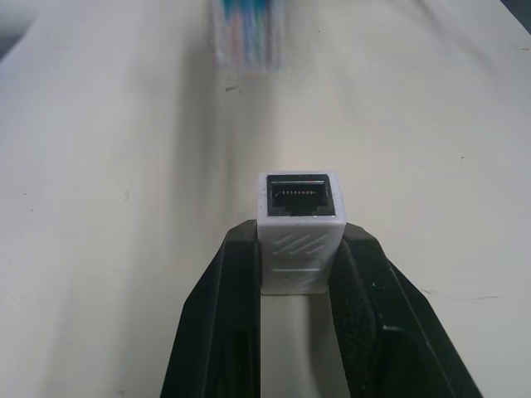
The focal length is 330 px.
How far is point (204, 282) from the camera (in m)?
0.069
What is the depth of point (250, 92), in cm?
15.1
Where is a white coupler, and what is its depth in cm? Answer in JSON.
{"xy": [299, 237], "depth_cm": 7.9}
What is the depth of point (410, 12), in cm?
19.1
